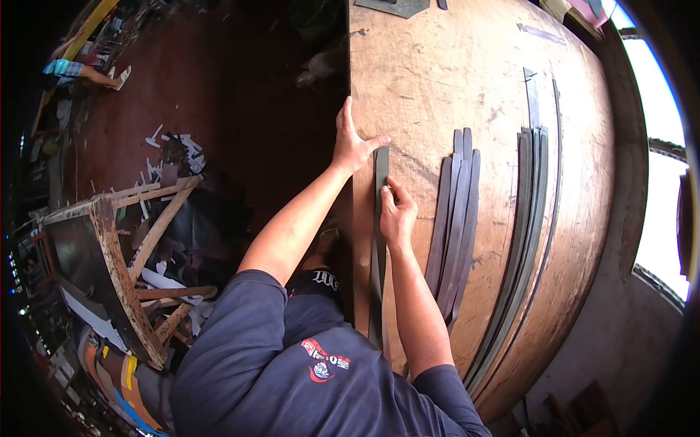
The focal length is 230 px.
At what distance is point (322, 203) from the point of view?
386 millimetres

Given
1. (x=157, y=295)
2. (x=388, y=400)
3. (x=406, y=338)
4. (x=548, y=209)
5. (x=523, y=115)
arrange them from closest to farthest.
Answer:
(x=388, y=400) < (x=406, y=338) < (x=523, y=115) < (x=548, y=209) < (x=157, y=295)

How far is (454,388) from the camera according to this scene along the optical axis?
10.34 inches

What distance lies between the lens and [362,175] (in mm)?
455

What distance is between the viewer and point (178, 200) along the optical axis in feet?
3.069

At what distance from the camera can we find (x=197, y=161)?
1181mm

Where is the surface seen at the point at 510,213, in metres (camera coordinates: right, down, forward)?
(0.426, -0.028, 0.503)

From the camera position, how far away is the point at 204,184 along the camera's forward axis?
1217 mm

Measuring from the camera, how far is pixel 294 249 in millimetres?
341

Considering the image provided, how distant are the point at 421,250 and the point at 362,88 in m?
0.386

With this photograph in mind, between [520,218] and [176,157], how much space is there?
1.909 metres

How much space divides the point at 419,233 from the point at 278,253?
31.5cm

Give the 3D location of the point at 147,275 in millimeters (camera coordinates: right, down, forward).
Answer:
(-1497, 373, 1079)

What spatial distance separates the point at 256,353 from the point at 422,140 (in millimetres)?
466

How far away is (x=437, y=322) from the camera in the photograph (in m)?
0.359

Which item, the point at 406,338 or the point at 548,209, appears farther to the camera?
the point at 548,209

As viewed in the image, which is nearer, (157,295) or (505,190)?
(505,190)

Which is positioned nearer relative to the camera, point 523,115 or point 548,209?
point 523,115

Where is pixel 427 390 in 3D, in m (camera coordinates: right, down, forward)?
(0.120, 0.271, 0.276)

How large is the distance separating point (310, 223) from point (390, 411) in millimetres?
307

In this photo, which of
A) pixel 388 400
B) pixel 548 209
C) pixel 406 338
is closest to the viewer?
pixel 388 400

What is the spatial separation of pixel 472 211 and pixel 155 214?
1.714 meters

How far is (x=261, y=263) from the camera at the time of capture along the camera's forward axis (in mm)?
296
